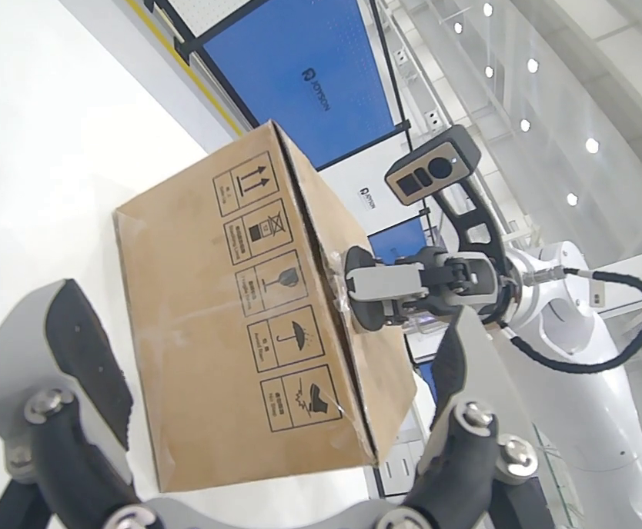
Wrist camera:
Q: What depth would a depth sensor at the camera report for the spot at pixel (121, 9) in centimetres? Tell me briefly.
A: About 169.3 centimetres.
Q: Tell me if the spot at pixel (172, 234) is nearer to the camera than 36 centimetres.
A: yes
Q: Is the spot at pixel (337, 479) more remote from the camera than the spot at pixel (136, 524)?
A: yes
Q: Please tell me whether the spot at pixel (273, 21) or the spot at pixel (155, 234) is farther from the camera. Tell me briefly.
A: The spot at pixel (273, 21) is the farther one.
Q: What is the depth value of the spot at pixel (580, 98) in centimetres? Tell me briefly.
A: Somewhere near 504.3 centimetres.
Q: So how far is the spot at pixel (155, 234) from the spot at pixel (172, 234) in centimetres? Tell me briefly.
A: Roughly 1.7 centimetres in a straight line.
